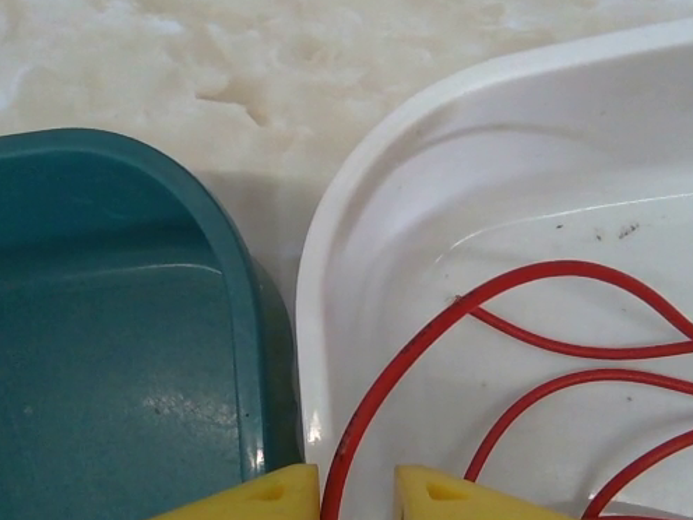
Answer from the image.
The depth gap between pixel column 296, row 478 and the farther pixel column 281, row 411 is 3cm.
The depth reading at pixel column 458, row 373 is 16cm.
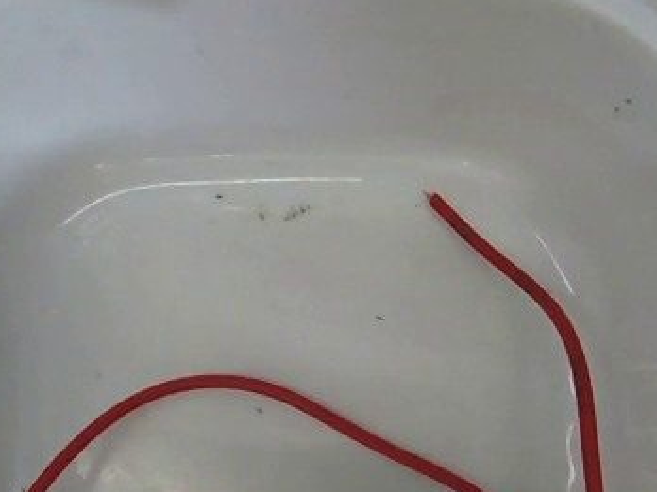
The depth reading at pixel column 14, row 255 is 17cm.
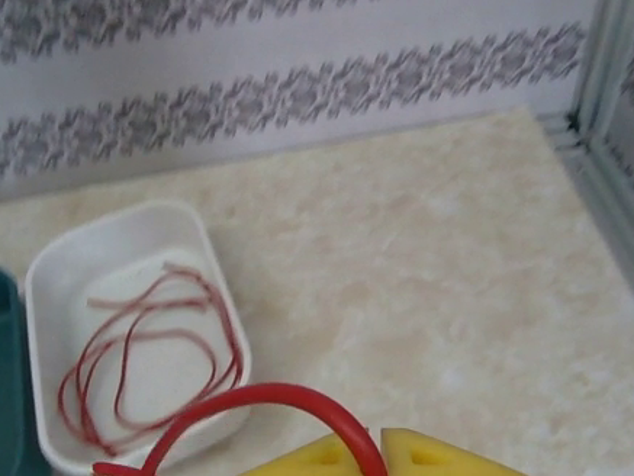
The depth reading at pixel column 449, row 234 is 57cm.
